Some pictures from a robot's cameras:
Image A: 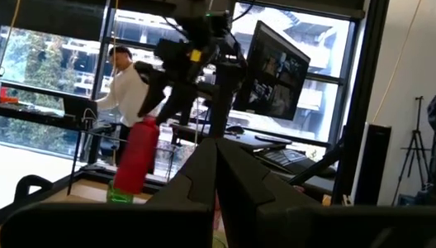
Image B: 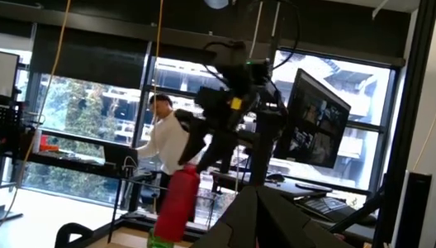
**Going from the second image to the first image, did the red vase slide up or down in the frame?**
up

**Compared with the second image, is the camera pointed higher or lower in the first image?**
lower

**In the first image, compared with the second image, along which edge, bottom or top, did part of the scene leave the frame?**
top

